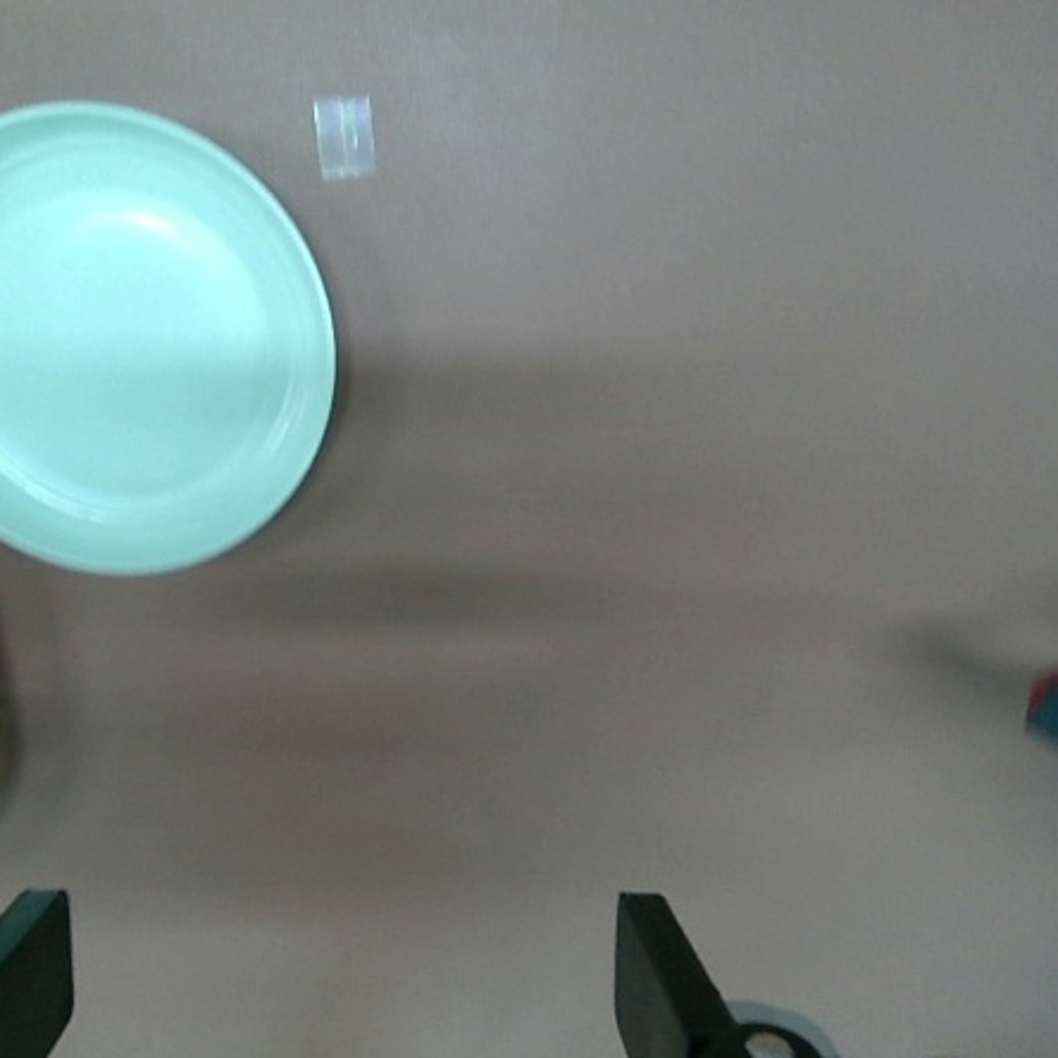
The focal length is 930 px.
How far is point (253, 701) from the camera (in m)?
0.482
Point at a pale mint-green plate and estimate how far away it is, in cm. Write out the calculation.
Location: (103, 327)
Edges: (102, 106), (102, 573)
Size in the image = 573 - 106 = 467 px
Physical size: about 19.8 cm
Depth = focal length * physical size / size in the image = 930 * 19.8 / 467 = 39.4 cm
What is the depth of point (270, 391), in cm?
41.8
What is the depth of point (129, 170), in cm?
38.6
